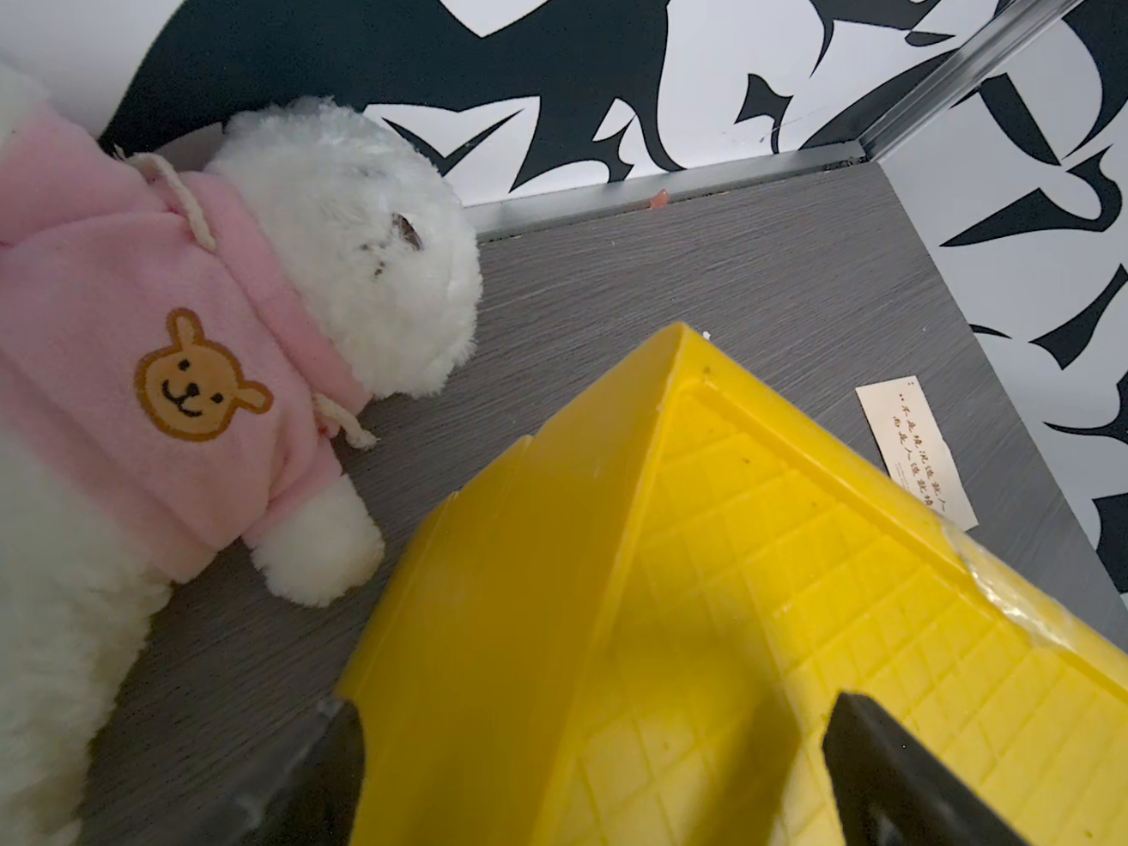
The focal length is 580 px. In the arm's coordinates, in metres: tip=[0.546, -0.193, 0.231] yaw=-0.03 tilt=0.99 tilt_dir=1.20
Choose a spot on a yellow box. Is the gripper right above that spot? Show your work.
Yellow box: pixel (682, 569)
Going straight down, the gripper lands at: (585, 731)
Gap right in the picture ≈ 0.011 m
Gap up in the picture ≈ 0.023 m
Picture right, in the arm's axes = (cos(yaw), sin(yaw)) = (cos(-0.03), sin(-0.03)) = (1.000, -0.030)
Picture up, in the arm's axes = (-sin(yaw), cos(yaw)) = (0.030, 1.000)
Move = gap right × picture right + gap up × picture up = 0.011 × (1.000, -0.030) + 0.023 × (0.030, 1.000) = (0.012, 0.023) m
New position = tip + move = (0.546, -0.193) + (0.012, 0.023) = (0.558, -0.170) m
Length of the move = √(0.012² + 0.023²) = 0.026 m
Lined up (within 0.02 m)? 0.026 ≥ 0.02, so no
